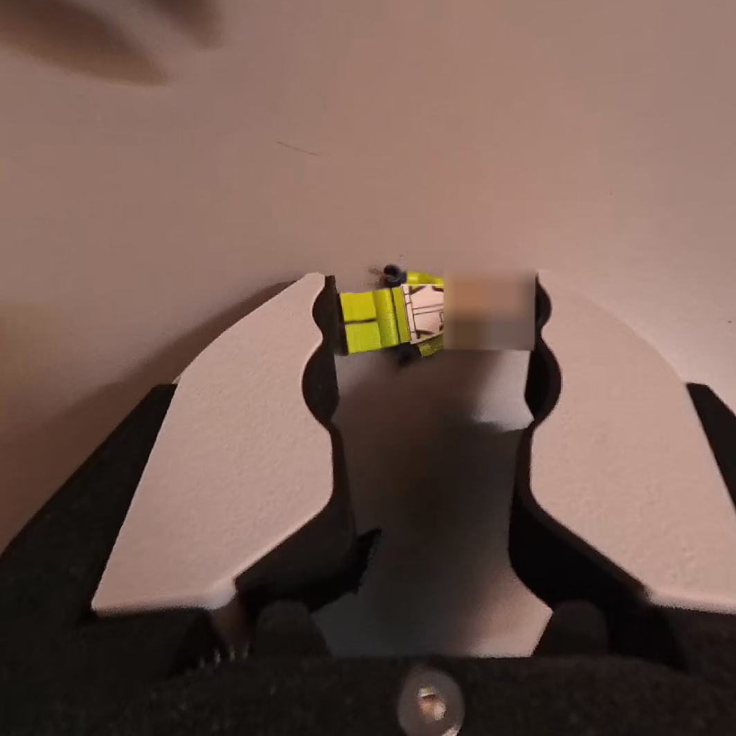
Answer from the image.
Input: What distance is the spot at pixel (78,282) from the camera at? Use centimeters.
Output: 15
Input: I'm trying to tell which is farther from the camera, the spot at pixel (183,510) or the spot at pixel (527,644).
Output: spot at pixel (527,644)
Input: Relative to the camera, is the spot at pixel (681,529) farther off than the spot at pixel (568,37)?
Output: No
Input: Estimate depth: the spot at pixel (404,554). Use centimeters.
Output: 15
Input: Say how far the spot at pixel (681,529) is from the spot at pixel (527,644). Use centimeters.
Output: 9
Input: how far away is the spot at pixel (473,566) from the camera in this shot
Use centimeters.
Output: 15
